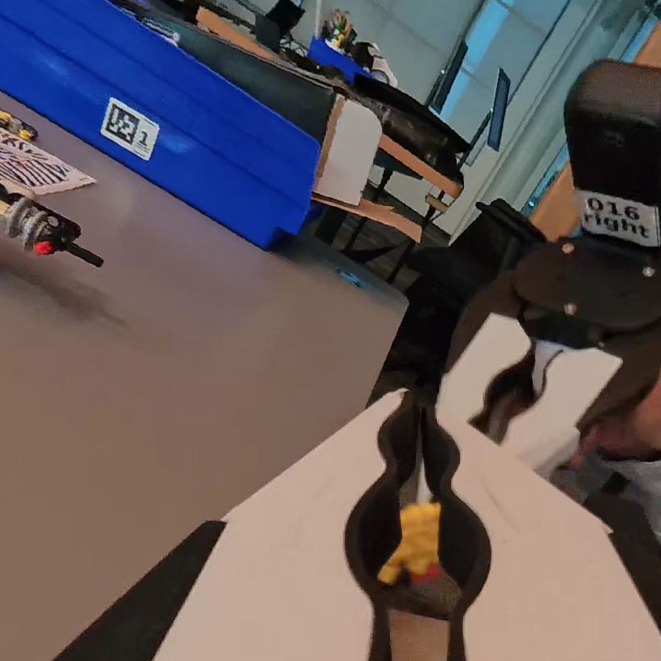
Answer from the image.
the spot at x=455, y=459 to the spot at x=369, y=336 dist (cm): 45
depth of the spot at x=45, y=202 (cm): 46
viewer distance to the spot at x=426, y=505 (cm): 22
